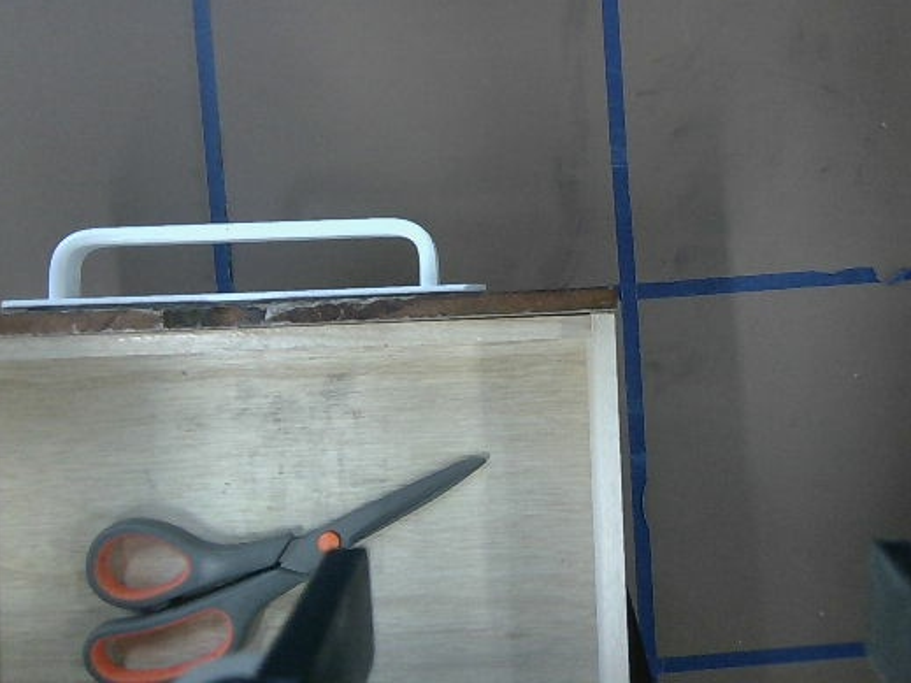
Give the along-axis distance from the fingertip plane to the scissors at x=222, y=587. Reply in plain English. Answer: The along-axis distance from the fingertips to the scissors at x=222, y=587 works out to 0.209 m.
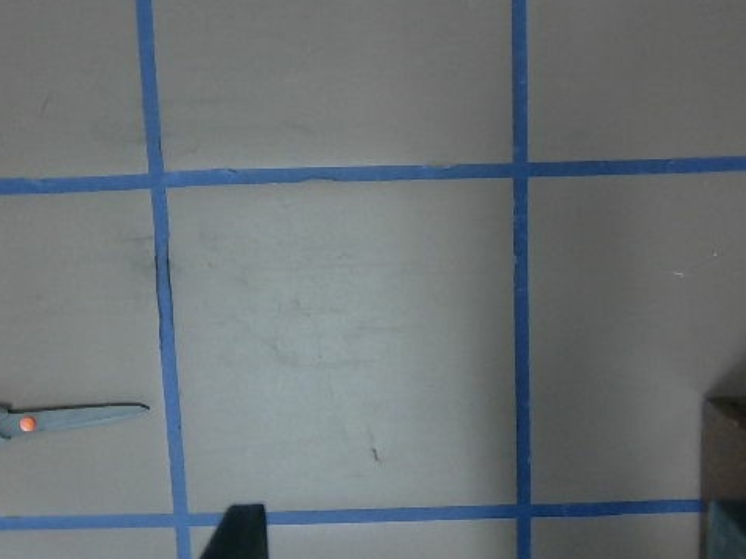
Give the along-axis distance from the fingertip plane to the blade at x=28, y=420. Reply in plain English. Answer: The along-axis distance from the fingertips to the blade at x=28, y=420 works out to 0.309 m.
